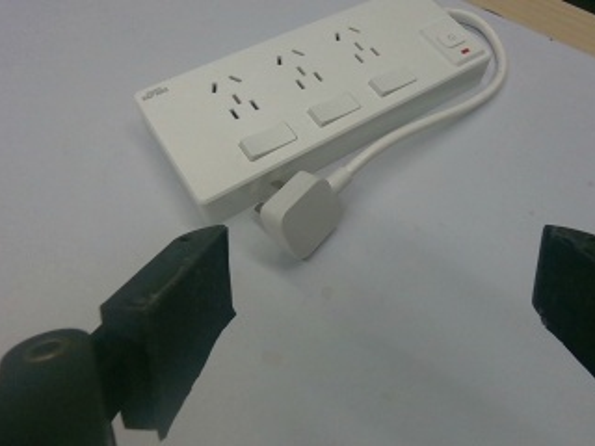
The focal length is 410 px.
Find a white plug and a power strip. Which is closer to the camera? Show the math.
White plug: pixel (300, 212), depth ≈ 19.6 cm
Power strip: pixel (259, 116), depth ≈ 22.8 cm
Compare the depths: 19.6 < 22.8
Closer: white plug
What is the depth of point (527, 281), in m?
0.224
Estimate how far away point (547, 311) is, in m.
0.091
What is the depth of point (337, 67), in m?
0.249
